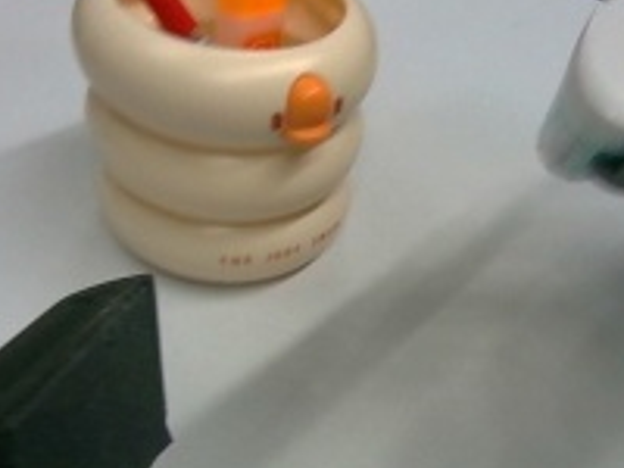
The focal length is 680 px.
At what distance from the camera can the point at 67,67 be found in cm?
37.1

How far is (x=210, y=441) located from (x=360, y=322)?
76mm

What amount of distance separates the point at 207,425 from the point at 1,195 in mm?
141

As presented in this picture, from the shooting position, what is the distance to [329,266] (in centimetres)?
28.9

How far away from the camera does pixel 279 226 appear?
0.26 meters

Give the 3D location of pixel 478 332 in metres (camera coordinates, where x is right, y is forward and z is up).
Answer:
(0.069, 0.271, -0.040)

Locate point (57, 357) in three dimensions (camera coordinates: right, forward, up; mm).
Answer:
(-28, 77, -14)

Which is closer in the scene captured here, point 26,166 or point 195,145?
point 195,145

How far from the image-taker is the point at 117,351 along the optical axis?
8.6 centimetres

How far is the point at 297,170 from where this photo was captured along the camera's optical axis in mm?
239

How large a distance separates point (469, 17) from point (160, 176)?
31.6 cm

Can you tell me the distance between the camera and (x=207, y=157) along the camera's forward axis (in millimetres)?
230

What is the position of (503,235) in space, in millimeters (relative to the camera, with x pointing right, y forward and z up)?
(92, 316, -1)

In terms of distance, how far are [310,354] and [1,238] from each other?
0.429ft

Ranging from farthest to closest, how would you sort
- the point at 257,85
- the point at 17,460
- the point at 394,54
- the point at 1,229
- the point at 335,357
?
the point at 394,54 > the point at 1,229 > the point at 335,357 > the point at 257,85 > the point at 17,460

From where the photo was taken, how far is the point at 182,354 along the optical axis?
9.83 inches

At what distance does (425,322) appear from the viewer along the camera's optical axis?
0.893 ft

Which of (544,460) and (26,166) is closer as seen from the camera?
(544,460)

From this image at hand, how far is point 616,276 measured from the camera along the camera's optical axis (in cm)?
30.6

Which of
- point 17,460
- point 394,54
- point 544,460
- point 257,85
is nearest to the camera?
point 17,460

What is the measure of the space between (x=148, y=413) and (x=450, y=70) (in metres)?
0.36

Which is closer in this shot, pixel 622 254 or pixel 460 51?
pixel 622 254

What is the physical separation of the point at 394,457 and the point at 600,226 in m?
0.18
